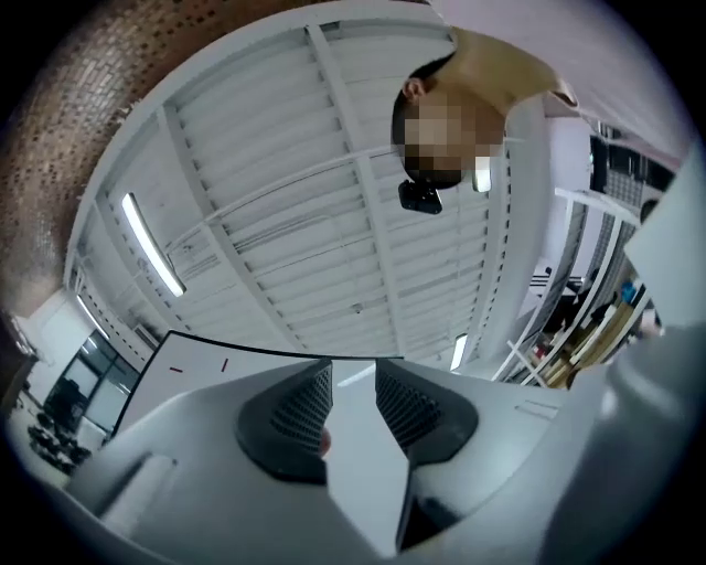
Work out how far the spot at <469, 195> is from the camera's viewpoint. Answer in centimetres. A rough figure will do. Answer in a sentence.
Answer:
The range from the camera to the spot at <469, 195> is 160 centimetres.
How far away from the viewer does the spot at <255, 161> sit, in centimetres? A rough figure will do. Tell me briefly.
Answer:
The depth of the spot at <255, 161> is 119 centimetres.
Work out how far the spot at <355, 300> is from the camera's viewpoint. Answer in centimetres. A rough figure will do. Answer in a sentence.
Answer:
The distance from the camera to the spot at <355, 300> is 217 centimetres.
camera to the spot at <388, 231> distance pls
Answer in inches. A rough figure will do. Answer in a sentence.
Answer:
The distance from the camera to the spot at <388, 231> is 68 inches.
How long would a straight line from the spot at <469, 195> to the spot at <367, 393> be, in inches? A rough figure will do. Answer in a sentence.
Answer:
The vector from the spot at <469, 195> to the spot at <367, 393> has a length of 86 inches.
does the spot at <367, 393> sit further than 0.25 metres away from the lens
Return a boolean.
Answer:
true
